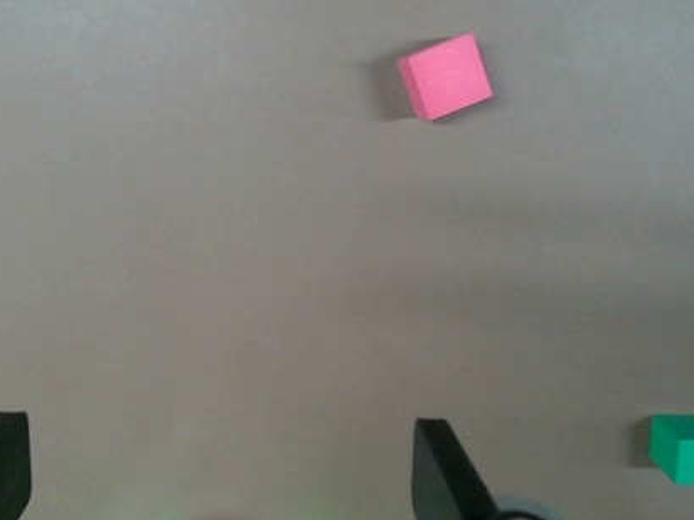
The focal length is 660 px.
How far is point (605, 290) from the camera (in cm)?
66.4
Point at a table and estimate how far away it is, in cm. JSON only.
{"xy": [221, 435], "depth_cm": 71.6}
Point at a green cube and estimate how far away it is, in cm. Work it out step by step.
Position in the image: (691, 448)
Edges: (689, 414), (689, 485)
Size in pixels = 485 - 414 = 71 px
Actual size ~ 7.1 cm
Distance from the camera = focal length * actual size / size in pixels = 660 * 7.1 / 71 = 66.0 cm
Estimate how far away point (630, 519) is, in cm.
71.1
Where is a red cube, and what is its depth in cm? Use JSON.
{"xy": [443, 76], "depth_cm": 57.5}
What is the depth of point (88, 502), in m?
0.740
